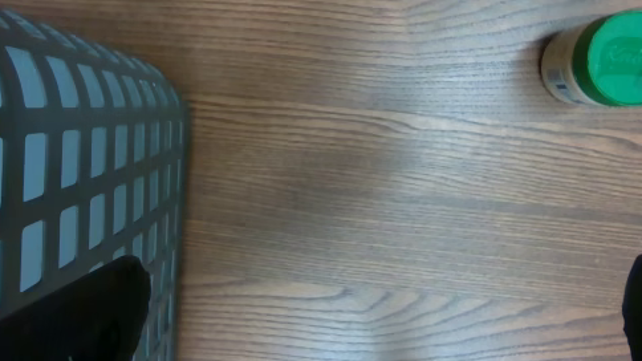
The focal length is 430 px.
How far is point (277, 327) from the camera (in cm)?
39.6
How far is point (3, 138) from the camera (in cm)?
15.1
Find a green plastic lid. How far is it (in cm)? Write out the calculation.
Position in the image: (628, 52)
Edge pixels: (627, 12), (627, 105)
Span in the image = 105 - 12 = 93 px
Real span: about 6.3 cm
Distance from the camera = focal length * real span / span in the image = 430 * 6.3 / 93 = 29.1 cm
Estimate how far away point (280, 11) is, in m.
0.374
